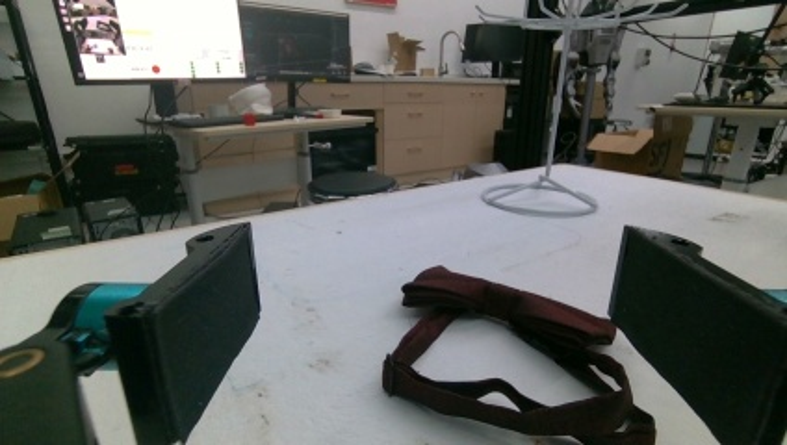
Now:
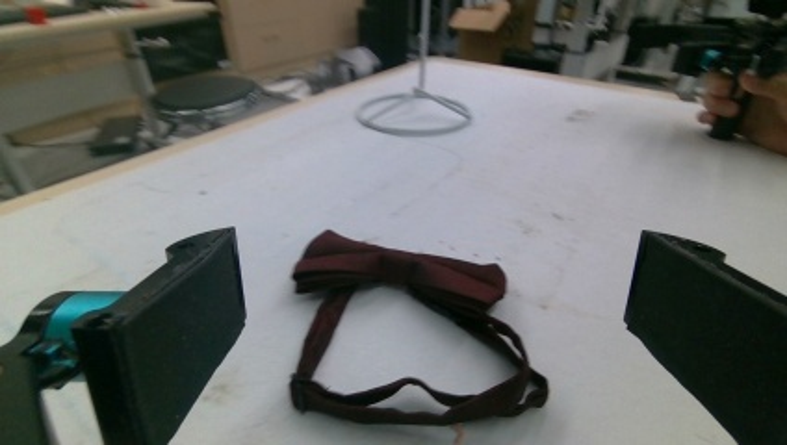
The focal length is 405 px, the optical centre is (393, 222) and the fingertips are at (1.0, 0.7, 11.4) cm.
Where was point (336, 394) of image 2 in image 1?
[425, 378]
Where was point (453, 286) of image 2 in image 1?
[556, 317]
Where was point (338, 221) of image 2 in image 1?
[450, 266]
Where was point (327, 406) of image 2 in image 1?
[413, 387]
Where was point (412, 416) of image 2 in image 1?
[493, 407]
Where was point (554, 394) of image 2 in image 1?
[662, 439]
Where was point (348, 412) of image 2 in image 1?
[432, 397]
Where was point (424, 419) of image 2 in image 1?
[505, 417]
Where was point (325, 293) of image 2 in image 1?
[430, 310]
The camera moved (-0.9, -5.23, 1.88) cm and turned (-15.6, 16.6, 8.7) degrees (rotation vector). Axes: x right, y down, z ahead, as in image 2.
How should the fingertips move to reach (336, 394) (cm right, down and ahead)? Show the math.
Same point in image 1: (425, 378)
Lens distortion: small
Without the rotation = (425, 378) rotated by (15.6, -16.6, -8.7) degrees = (322, 264)
Shift in y = 264 − 394 = -130 px
Pixels from centre = 264 − 222 = 42 px
Depth = (focal length × move down − pixels from centre × move ahead) / shift = (405 × (-5.23) − 42 × 1.88) / (-130) = (-2118.15 − 78.96) / (-130) = -2197.11 / (-130) = 16.9 cm
Right of the camera = (x − centre x) × depth / focal length = (336 − 393) × 16.9 / 405 = -2.4 cm
Down from the camera = (y − centre y) × depth / focal length = (394 − 222) × 16.9 / 405 = 7.2 cm
From the fingertips = (right, down, depth) − fingertips = (-2.4, 7.2, 16.9) − (1.0, 0.7, 11.4) = (-3.4, 6.5, 5.5) cm
Is that point where the fingertips would close? no
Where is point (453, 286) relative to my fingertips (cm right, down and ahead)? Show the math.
Same point in image 1: (556, 317)
Lens distortion: small
Without the rotation = (556, 317) rotated by (15.6, -16.6, -8.7) degrees = (432, 187)
Shift in y = 187 − 286 = -99 px
Pixels from centre = 187 − 222 = -35 px
Depth = (focal length × move down − pixels from centre × move ahead) / shift = (405 × (-5.23) − (-35) × 1.88) / (-99) = (-2118.15 − (-65.8)) / (-99) = -2052.35 / (-99) = 20.7 cm
Right of the camera = (x − centre x) × depth / focal length = (453 − 393) × 20.7 / 405 = 3.1 cm
Down from the camera = (y − centre y) × depth / focal length = (286 − 222) × 20.7 / 405 = 3.3 cm
From the fingertips = (right, down, depth) − fingertips = (3.1, 3.3, 20.7) − (1.0, 0.7, 11.4) = (2.1, 2.6, 9.3) cm
Is that point where the fingertips would close? no
